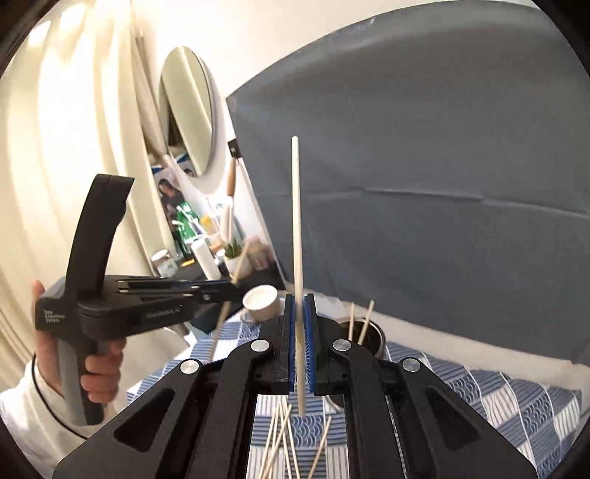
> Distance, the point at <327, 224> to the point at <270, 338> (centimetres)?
Somewhere around 43.7 centimetres.
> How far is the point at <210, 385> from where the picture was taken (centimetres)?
About 6.3 centimetres from the camera.
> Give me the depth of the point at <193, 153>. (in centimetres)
It's roughly 107.3 centimetres from the lens.
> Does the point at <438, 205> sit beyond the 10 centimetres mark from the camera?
yes
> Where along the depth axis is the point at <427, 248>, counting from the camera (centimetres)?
That's 35.0 centimetres.
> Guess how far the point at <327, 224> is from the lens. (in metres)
0.507 metres.
